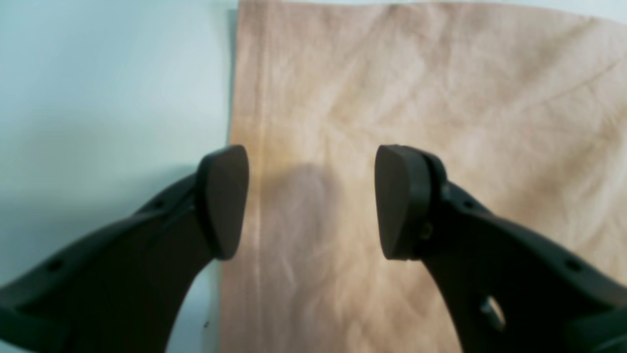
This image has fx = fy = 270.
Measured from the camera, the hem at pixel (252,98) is 16.8 cm away.
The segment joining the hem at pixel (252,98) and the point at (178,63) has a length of 5.9 cm.
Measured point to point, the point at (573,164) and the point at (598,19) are 10.0 cm apart.
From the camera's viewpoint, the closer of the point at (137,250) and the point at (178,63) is the point at (137,250).
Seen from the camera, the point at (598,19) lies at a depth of 16.6 cm.
